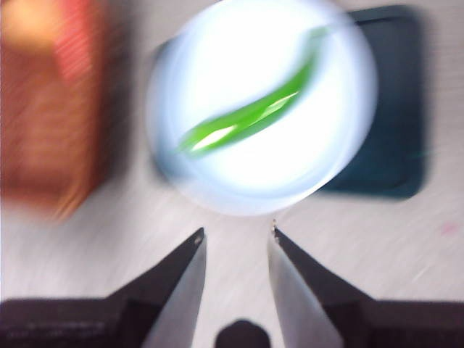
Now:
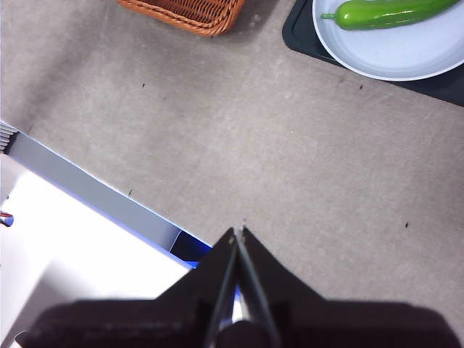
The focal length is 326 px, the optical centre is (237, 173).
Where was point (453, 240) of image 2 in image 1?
out of view
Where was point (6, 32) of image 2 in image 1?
out of view
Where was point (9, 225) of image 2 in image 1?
out of view
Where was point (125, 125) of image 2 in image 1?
hidden
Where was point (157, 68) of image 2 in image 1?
[49, 246]
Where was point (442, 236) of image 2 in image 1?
out of view
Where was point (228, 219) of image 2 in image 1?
out of view
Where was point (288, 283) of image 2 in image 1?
on the gripper
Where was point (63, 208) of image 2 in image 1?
out of view
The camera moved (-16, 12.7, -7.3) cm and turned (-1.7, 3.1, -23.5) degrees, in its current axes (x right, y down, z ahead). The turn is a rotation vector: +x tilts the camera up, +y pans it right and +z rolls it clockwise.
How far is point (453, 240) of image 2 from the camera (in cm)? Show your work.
In image 1: out of view, so can't triangulate
Depth ≈ 33.3 cm
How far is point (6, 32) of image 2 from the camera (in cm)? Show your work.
In image 1: out of view, so can't triangulate
Depth ≈ 59.1 cm
